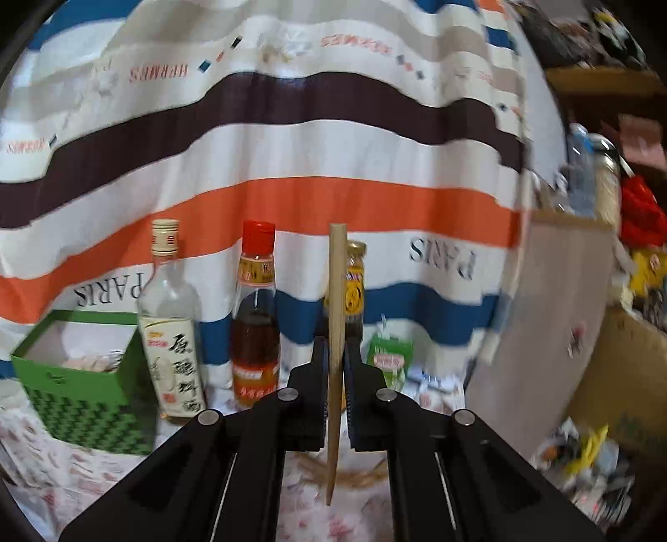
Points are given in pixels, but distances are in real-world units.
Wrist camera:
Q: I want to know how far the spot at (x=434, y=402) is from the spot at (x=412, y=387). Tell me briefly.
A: About 5.0 cm, straight-line.
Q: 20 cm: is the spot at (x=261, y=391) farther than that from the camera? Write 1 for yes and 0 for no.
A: 1
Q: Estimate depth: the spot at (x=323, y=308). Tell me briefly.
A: I'd estimate 30.6 cm.
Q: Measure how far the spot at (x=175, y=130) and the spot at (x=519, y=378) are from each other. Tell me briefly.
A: I'd say 61.1 cm.
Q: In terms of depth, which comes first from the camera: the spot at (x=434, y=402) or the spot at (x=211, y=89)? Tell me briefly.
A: The spot at (x=211, y=89), I think.
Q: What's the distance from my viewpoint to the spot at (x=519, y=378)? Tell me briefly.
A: 31.8 cm from the camera.
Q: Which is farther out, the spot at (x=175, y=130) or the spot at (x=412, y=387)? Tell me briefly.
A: The more distant is the spot at (x=412, y=387).
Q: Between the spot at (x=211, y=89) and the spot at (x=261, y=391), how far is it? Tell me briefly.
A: Looks like 35.7 cm.
